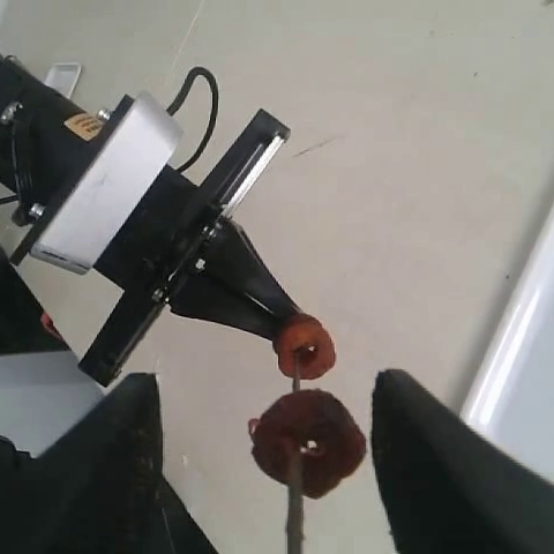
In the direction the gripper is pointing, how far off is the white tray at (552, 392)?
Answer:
Estimated 17.7 cm.
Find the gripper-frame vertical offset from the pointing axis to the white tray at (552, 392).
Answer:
The gripper should go 11.5 cm down.
